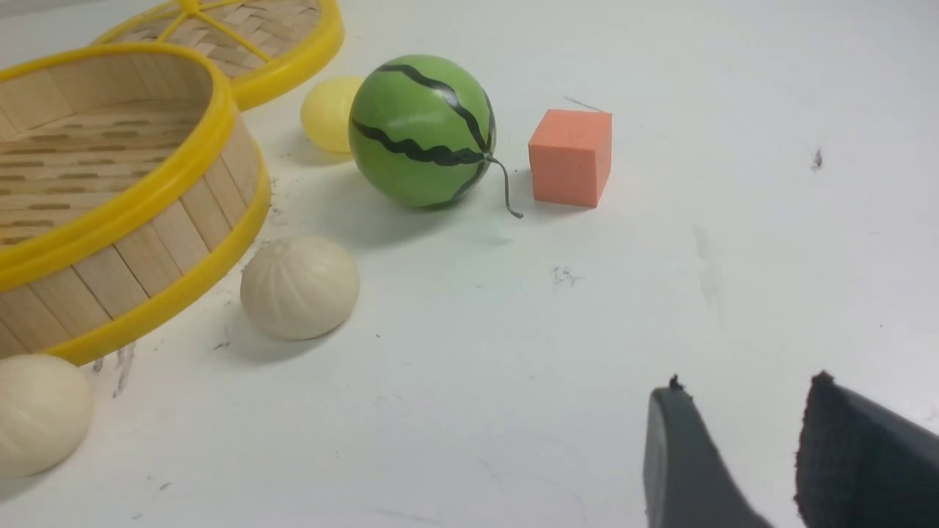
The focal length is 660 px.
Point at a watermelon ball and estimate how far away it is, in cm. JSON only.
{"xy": [422, 118], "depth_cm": 31.7}
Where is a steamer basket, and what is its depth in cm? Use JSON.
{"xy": [148, 105], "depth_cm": 43.8}
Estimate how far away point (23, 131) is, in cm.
44.0
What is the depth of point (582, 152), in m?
0.327
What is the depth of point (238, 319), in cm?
32.9
